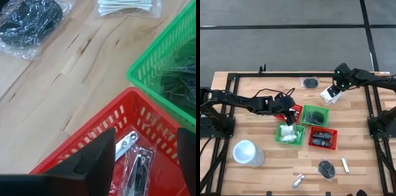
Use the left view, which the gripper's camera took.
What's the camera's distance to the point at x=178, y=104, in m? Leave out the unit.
0.180
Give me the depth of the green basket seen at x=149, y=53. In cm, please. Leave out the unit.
18.7
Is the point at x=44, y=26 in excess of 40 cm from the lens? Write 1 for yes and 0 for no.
0
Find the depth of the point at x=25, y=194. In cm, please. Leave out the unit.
3.7
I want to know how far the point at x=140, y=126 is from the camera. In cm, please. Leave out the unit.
19.9
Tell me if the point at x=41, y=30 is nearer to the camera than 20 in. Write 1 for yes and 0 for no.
1
